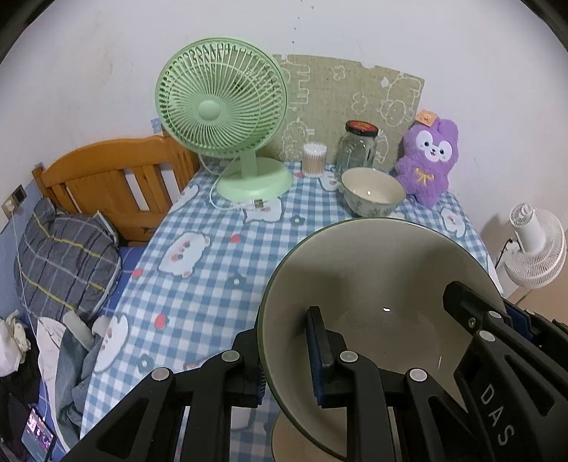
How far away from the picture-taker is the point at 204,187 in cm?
51.1

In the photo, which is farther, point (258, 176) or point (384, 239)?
point (258, 176)

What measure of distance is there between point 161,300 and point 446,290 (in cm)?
35.1

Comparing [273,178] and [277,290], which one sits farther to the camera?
[273,178]

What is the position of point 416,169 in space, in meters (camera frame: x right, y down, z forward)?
(0.295, -0.144, 0.444)

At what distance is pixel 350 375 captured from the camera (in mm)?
66

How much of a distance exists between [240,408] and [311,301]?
0.654ft

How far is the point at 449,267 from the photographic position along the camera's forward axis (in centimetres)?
11.0

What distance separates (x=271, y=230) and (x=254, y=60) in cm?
28.3

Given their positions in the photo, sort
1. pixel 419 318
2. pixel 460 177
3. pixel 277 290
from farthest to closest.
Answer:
1. pixel 460 177
2. pixel 419 318
3. pixel 277 290

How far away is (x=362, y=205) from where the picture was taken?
0.379 meters

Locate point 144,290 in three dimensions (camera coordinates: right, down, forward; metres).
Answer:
(-0.221, 0.089, 0.307)

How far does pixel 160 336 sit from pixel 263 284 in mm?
170

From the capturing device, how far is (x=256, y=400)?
0.199 feet

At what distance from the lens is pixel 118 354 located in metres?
0.234

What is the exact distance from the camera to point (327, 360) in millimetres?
73

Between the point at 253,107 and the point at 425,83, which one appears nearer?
the point at 253,107

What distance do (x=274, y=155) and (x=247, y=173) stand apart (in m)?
0.129

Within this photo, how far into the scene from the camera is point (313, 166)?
507 mm

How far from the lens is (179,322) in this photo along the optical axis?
28.0 centimetres

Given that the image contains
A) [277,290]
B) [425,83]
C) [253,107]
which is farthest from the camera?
[425,83]

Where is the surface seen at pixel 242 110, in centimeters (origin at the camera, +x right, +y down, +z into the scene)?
(-5.9, -17.2, 29.2)

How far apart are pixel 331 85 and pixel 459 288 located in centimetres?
49.3
